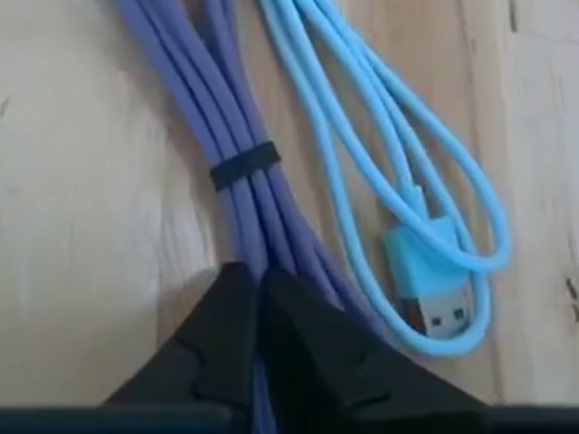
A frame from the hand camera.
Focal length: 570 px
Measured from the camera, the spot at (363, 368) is 0.07 meters away.
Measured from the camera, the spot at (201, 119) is 0.11 meters away.
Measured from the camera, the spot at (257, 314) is 0.09 meters away.
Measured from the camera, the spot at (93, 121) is 0.11 meters away.
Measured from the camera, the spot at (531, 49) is 0.16 meters away.
